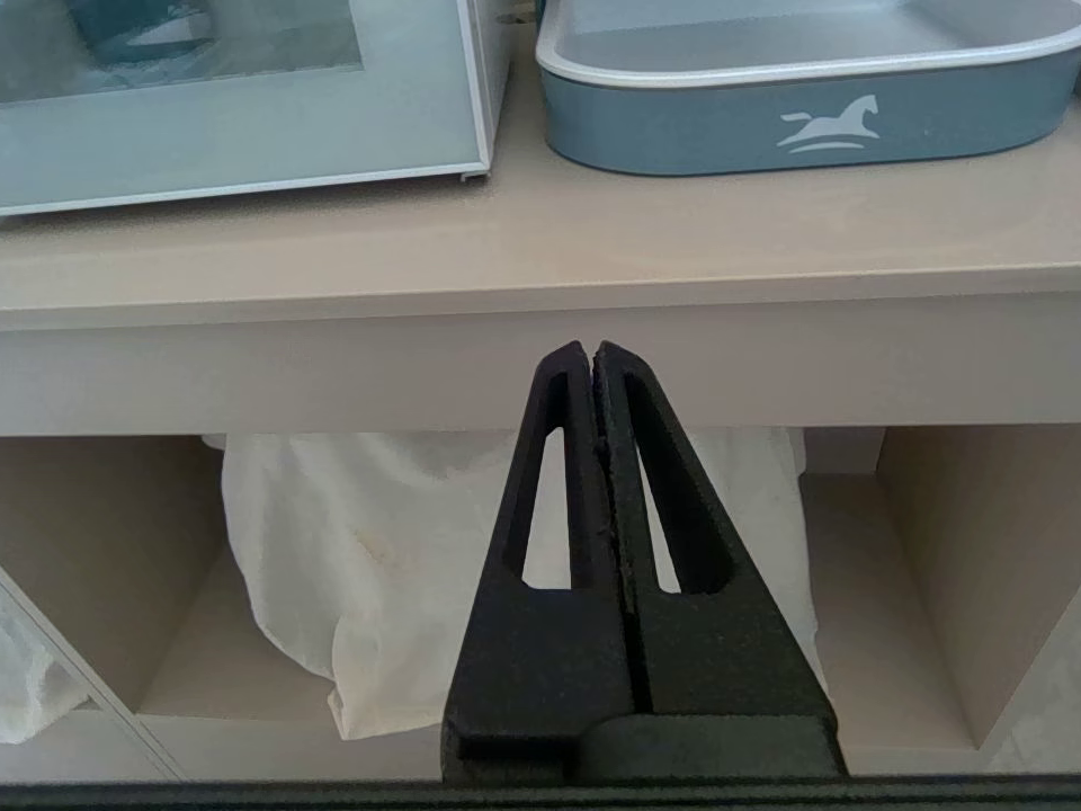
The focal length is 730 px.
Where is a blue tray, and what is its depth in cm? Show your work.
Location: (821, 95)
Edge pixels: (543, 88), (1074, 88)
Apparent span = 1074 - 543 = 531 px
True span ≈ 31.4 cm
Distance = focal length · true span / apparent span = 730 · 31.4 / 531 = 43.2 cm
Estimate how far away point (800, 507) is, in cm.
64.4
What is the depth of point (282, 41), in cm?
40.3
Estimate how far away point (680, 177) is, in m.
0.444
